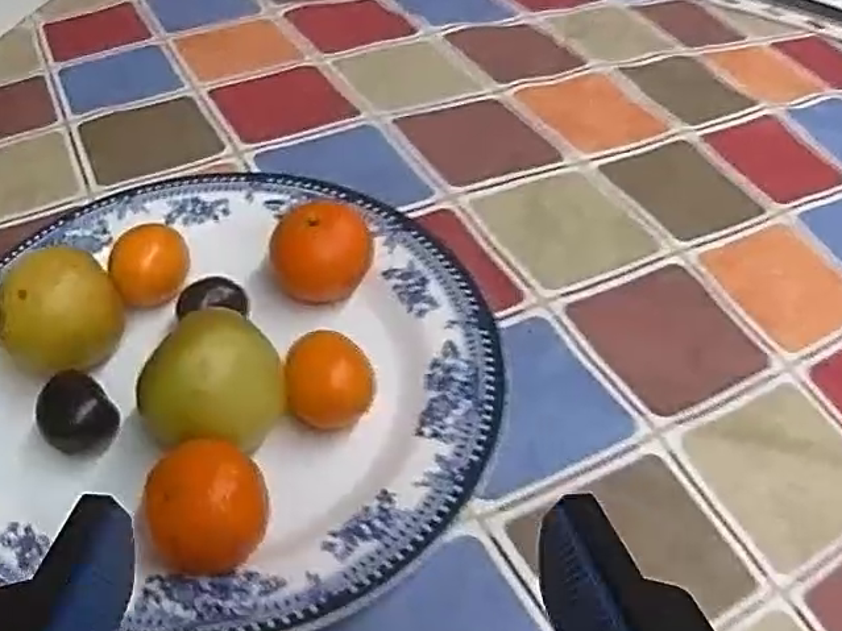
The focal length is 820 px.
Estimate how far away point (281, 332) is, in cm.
31.4
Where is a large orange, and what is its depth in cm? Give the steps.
Pixel: (203, 498)
Edge pixels: (205, 439), (205, 575)
Apparent size = 575 − 439 = 136 px
Physical size ≈ 4.0 cm
Depth = focal length × physical size ÷ apparent size = 820 × 4.0 ÷ 136 = 24.1 cm
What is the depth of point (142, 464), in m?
0.271
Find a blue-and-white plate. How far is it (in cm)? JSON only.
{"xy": [364, 498], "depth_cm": 25.7}
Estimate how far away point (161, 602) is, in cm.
22.6
